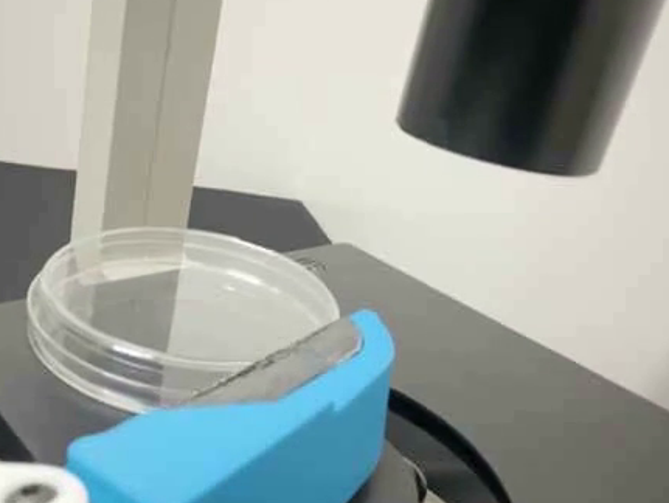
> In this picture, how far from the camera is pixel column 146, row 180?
23.5cm or so.
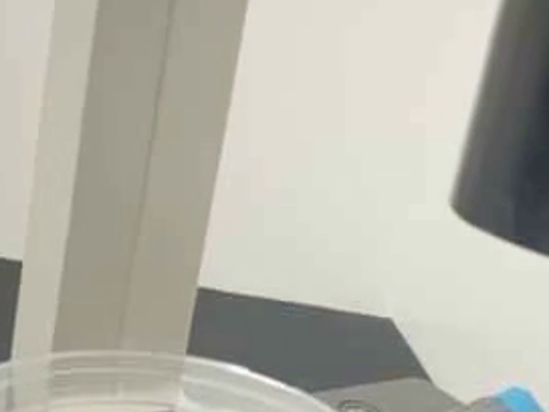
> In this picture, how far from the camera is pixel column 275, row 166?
55.9cm or so.
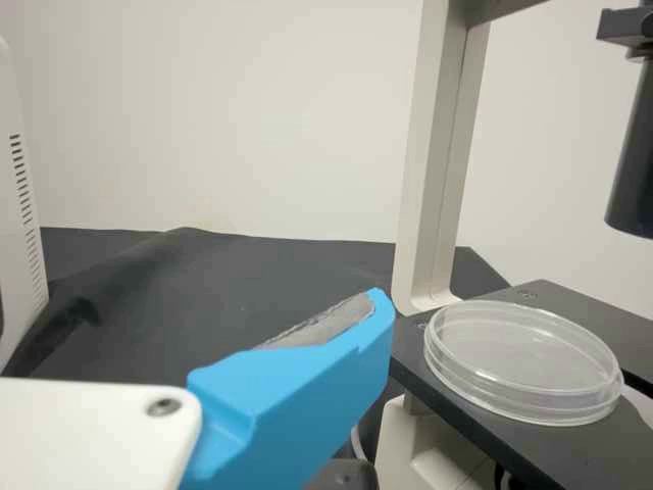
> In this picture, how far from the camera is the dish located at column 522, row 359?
22.9cm or so.
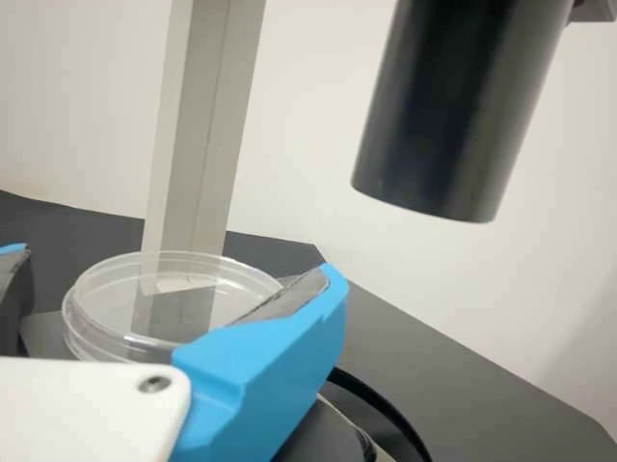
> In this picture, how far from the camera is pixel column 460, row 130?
7.1cm or so.
